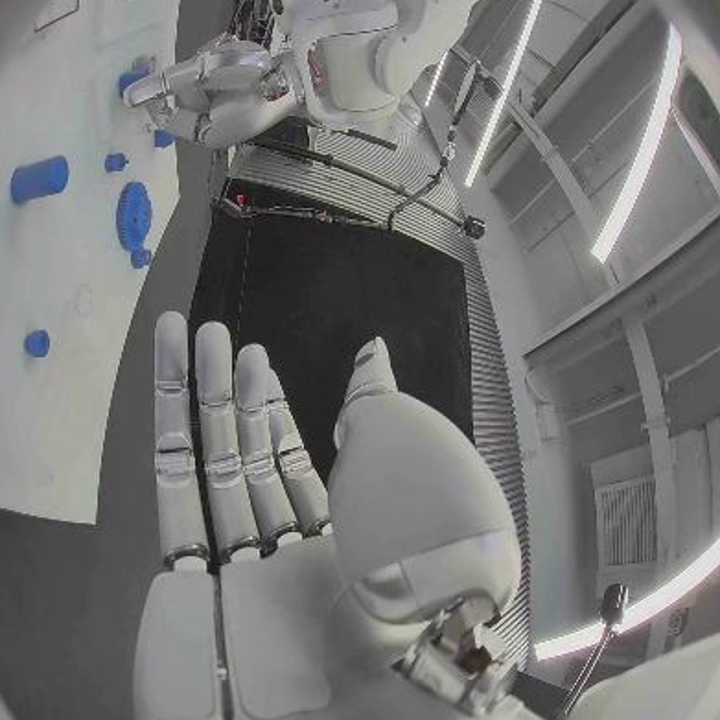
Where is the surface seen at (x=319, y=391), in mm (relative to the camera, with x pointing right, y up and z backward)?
(-151, -93, -910)

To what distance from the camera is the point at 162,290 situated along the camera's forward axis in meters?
0.322

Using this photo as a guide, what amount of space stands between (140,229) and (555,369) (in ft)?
8.379

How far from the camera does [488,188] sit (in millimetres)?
2713

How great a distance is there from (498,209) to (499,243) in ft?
2.188

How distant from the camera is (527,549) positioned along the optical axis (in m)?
1.267

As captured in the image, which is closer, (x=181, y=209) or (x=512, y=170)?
(x=181, y=209)

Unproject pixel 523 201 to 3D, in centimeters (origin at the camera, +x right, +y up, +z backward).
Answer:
(201.5, 159.4, -248.4)

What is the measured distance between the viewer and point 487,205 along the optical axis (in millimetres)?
2470

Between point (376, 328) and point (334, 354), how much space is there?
224 millimetres

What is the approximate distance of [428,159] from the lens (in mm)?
2152

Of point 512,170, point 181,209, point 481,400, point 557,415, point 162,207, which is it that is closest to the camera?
point 162,207

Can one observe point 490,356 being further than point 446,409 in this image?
Yes

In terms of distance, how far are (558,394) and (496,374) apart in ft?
3.529

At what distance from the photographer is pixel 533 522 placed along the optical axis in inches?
54.65

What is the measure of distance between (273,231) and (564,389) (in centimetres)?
268.9

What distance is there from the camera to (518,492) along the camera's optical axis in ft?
4.567

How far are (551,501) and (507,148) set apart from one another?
3.302 metres

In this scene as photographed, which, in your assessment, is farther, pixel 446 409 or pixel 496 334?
pixel 496 334

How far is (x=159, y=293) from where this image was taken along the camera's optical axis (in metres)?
0.308

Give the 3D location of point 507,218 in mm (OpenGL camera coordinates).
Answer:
(1840, 1447, -2645)

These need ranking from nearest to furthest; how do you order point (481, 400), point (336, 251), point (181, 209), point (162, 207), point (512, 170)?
point (162, 207), point (181, 209), point (336, 251), point (481, 400), point (512, 170)

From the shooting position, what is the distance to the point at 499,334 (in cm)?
170.1
